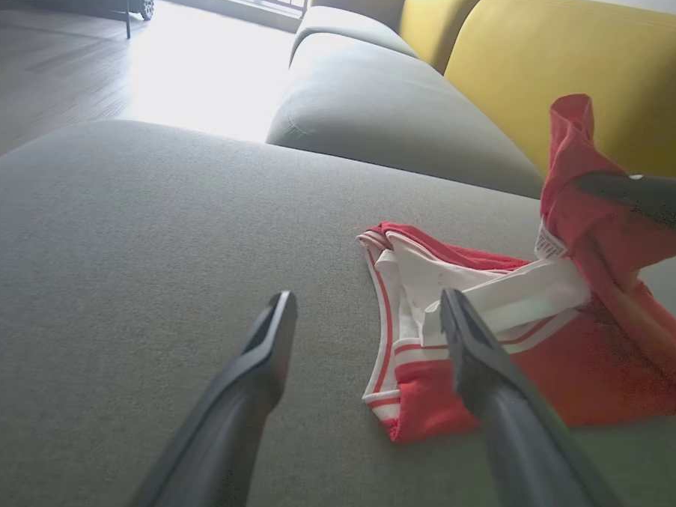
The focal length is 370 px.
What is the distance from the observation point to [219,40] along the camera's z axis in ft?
8.273

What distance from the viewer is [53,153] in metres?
0.360

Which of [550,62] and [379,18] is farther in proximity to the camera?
[379,18]

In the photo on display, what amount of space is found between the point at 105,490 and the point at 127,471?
11mm

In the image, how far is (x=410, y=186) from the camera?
0.440 m

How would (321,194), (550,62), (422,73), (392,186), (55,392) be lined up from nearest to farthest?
(55,392) < (321,194) < (392,186) < (550,62) < (422,73)

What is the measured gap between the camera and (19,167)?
1.097 feet

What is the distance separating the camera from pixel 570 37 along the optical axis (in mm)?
801

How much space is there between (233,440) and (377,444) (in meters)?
0.146

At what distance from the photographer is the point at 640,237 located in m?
0.206

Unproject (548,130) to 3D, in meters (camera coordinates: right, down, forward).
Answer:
(0.483, -0.284, 0.810)

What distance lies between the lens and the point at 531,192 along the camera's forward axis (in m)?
0.707

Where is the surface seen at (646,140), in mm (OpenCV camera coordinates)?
(553, -205, 608)

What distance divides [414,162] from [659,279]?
0.406 meters

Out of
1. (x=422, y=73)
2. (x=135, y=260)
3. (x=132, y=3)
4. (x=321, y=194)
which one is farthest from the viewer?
(x=132, y=3)

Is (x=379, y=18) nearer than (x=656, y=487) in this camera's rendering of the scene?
No

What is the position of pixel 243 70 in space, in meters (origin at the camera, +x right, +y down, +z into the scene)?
(-0.513, -1.002, 2.076)

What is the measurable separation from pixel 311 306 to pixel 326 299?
0.042 feet

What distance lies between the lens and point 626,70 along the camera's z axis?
2.058 ft

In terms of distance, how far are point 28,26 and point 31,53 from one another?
44.7 cm

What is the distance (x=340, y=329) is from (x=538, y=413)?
0.597ft

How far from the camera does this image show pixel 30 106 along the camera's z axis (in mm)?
1234

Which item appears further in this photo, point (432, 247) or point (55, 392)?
point (432, 247)
